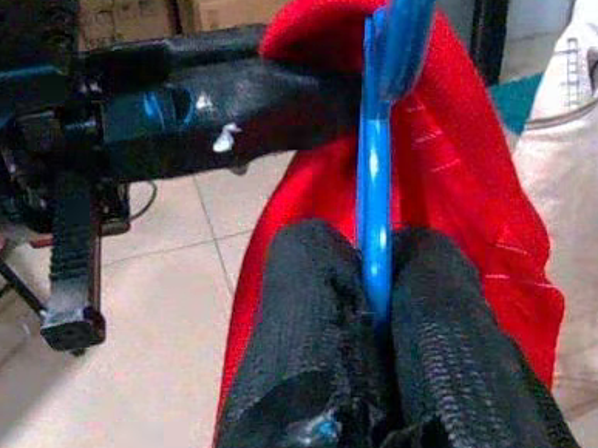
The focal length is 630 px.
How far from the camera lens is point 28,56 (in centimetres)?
13.9

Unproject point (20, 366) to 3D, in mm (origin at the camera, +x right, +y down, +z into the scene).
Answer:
(-479, 246, 1094)

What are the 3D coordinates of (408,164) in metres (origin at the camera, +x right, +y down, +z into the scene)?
(0.022, -0.012, 0.123)

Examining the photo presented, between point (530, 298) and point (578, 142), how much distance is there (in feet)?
1.24

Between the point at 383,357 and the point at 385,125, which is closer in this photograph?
the point at 383,357

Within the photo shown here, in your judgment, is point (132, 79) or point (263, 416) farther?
point (132, 79)

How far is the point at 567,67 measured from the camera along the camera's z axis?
441 millimetres

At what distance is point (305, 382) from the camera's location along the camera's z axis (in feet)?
0.20

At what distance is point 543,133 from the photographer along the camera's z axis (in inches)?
17.92

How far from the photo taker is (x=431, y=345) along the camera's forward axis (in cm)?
6.6

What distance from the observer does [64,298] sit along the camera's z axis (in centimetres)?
13.9

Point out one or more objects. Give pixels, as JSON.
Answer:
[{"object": "blue hanger", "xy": [397, 61]}]

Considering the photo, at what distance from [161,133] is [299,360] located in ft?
0.32

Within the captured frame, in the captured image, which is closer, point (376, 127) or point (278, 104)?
point (376, 127)

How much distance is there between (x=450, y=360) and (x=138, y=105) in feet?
0.35

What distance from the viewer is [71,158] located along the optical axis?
0.15 meters

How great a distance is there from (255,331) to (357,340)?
11 millimetres

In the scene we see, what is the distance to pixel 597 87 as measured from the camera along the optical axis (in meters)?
0.45
